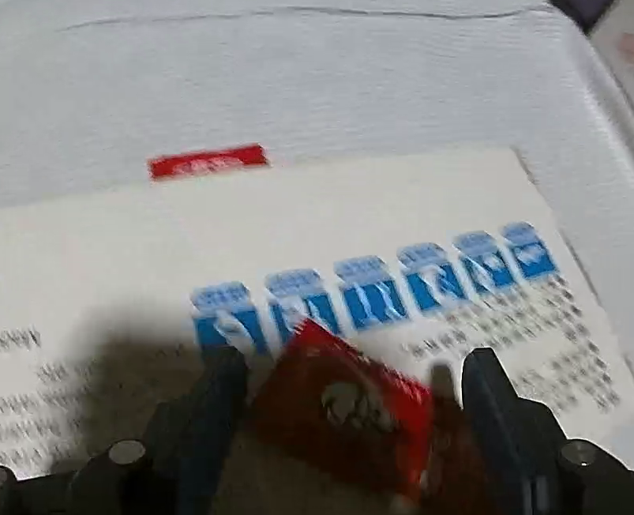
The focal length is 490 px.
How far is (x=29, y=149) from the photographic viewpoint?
17.5 cm

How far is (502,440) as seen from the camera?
8.8cm

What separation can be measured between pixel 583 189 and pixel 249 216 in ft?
0.571

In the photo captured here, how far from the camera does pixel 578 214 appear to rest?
0.220 metres

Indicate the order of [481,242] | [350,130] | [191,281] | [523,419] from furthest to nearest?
[350,130]
[481,242]
[191,281]
[523,419]

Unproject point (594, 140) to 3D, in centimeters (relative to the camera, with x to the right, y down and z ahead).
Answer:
(16.3, -6.9, 25.0)

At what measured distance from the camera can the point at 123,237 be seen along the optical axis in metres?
0.163

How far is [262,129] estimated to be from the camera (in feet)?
0.665

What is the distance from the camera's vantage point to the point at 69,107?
18.8 centimetres

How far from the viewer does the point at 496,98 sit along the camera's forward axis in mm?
244

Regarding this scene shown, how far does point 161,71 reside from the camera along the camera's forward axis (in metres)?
0.207

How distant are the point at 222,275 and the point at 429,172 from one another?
9.4 centimetres

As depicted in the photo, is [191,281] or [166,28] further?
[166,28]

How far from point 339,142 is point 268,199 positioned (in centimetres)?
5.0

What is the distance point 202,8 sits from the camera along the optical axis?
0.229 meters

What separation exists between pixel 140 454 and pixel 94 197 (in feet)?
0.400

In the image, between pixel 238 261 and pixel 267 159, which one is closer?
pixel 238 261

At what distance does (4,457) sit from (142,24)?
204mm

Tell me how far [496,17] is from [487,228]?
0.594 feet

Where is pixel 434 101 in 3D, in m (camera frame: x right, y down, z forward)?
(0.058, -0.078, 0.232)

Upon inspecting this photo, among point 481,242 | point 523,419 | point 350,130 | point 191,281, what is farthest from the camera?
point 350,130

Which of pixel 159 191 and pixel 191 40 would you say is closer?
pixel 159 191

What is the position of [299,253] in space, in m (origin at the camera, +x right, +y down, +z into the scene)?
(-0.006, -0.001, 0.165)
